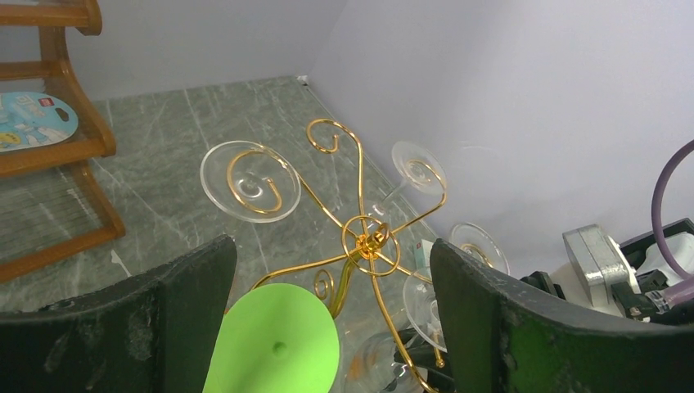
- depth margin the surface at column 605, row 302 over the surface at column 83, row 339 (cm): 17
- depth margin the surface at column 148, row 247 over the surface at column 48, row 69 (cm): 11
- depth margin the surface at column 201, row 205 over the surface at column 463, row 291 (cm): 49
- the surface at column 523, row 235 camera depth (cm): 81
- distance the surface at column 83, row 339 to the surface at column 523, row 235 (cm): 87
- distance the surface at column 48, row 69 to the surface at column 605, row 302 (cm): 58
